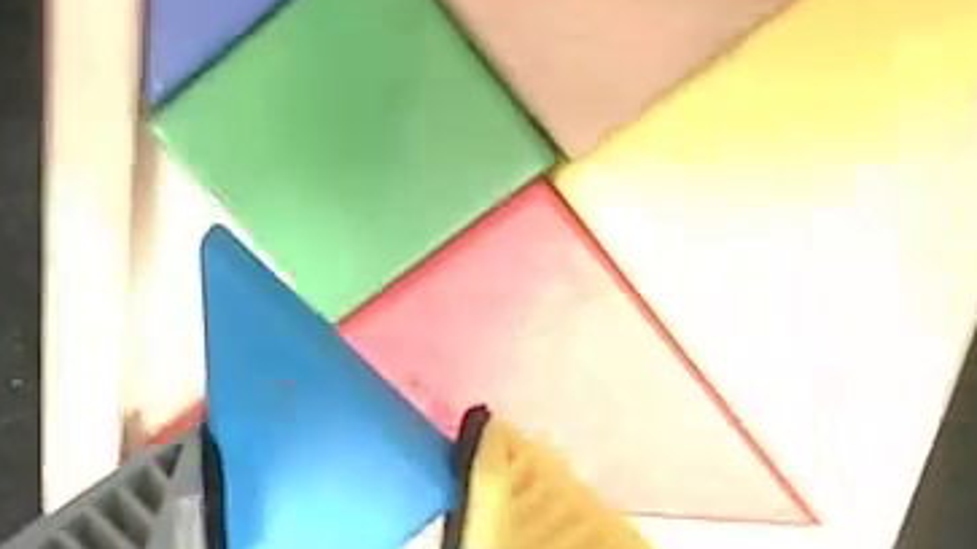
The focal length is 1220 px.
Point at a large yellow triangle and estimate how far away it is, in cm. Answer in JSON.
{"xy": [851, 213], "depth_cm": 15.2}
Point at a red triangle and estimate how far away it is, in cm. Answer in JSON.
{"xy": [555, 359], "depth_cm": 16.0}
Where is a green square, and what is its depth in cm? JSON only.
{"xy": [353, 130], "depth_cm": 14.6}
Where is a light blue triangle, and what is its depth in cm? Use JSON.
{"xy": [308, 485], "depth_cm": 12.4}
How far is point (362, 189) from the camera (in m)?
0.15
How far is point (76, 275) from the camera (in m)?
0.16
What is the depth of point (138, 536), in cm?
11.1
